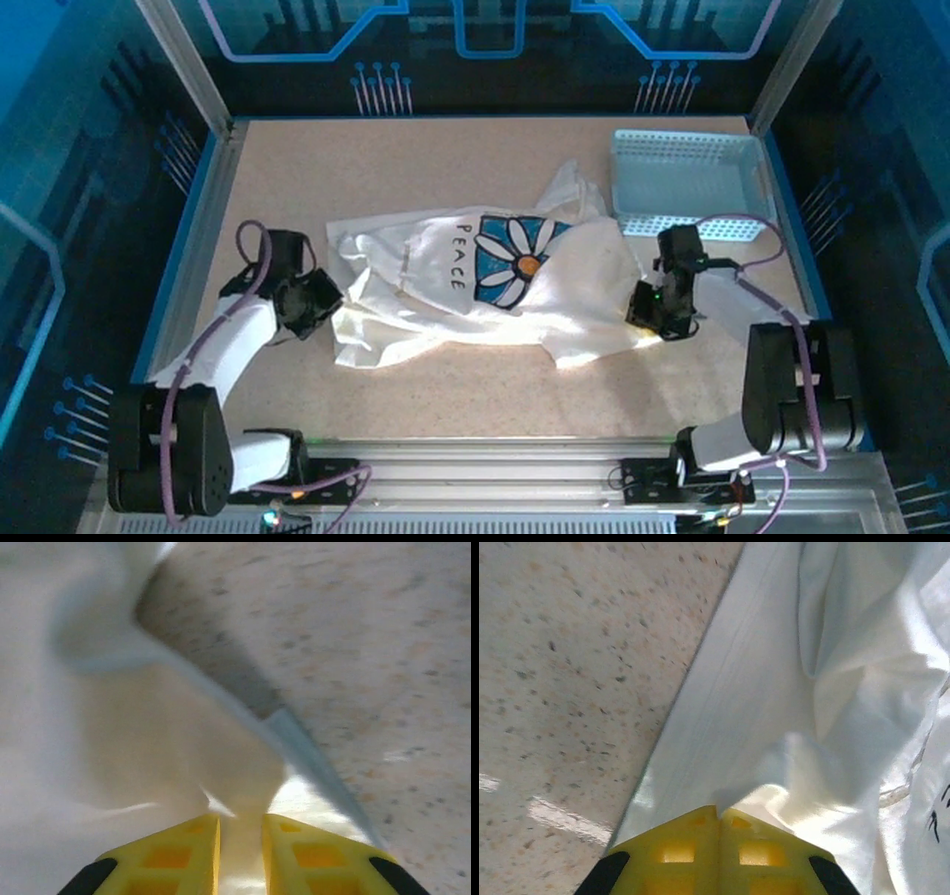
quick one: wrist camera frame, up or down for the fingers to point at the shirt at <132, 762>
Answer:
up
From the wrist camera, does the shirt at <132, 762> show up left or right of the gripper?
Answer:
left
